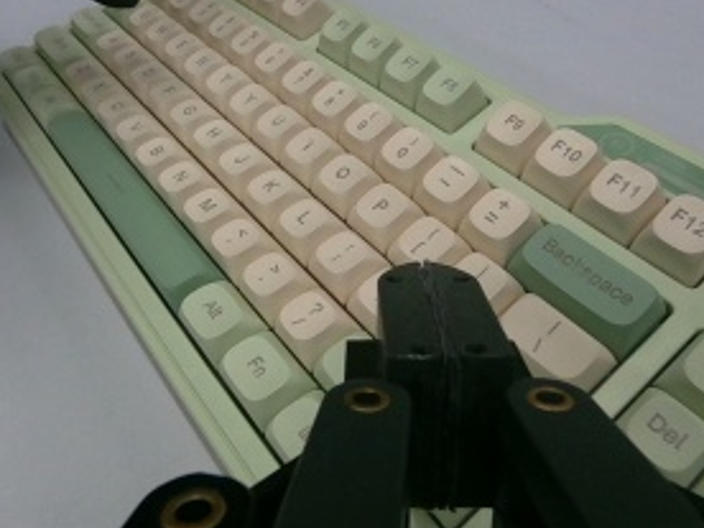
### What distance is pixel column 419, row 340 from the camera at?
Around 7.9 centimetres

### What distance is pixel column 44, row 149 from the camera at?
Around 22.2 centimetres

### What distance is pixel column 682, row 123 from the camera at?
Around 20.2 centimetres

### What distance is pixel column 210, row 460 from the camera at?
Around 15.7 centimetres

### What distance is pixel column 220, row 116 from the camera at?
Around 20.5 centimetres

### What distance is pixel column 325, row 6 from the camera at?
Around 22.5 centimetres

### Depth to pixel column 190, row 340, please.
Around 15.5 centimetres

